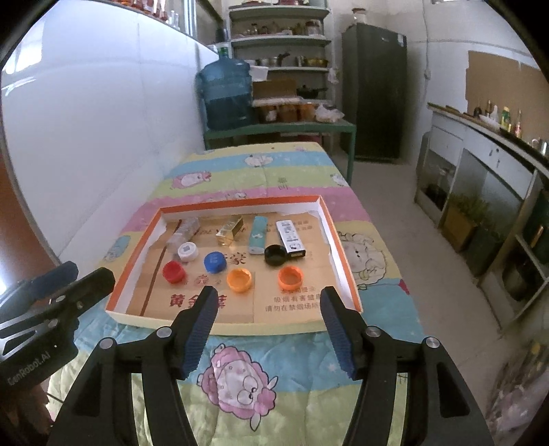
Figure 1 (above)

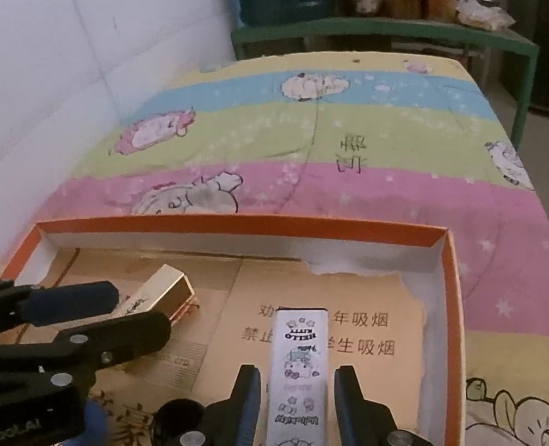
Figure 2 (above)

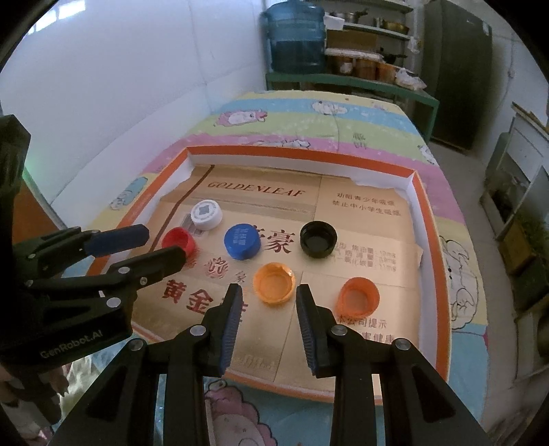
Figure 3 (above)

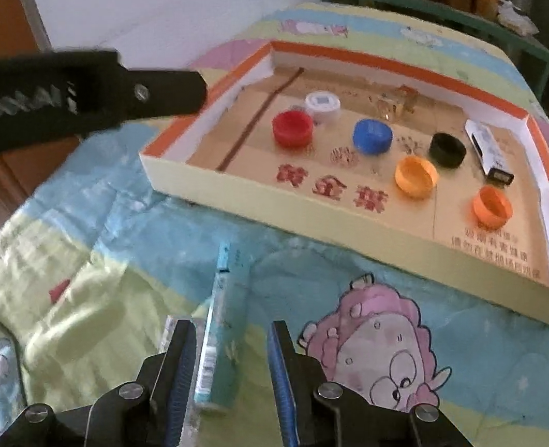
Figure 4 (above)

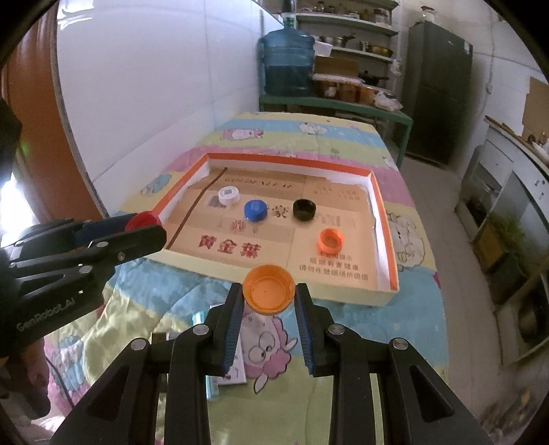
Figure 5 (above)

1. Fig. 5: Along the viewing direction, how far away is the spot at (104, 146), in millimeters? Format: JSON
{"value_mm": 244}
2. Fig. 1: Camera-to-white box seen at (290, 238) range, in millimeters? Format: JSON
{"value_mm": 300}
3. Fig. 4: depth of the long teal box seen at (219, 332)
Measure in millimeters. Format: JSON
{"value_mm": 127}
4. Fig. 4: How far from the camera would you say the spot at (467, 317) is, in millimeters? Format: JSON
{"value_mm": 146}
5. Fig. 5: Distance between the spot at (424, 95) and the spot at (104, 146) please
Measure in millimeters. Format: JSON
{"value_mm": 2189}
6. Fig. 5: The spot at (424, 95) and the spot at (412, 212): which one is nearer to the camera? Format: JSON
{"value": "spot at (412, 212)"}
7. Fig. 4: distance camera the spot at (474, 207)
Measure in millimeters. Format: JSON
{"value_mm": 191}
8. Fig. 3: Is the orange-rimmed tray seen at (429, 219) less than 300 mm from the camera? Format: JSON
{"value": true}
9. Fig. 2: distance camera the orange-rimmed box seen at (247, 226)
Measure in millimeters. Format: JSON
{"value_mm": 180}
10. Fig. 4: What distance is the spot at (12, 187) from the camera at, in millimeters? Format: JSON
{"value_mm": 218}
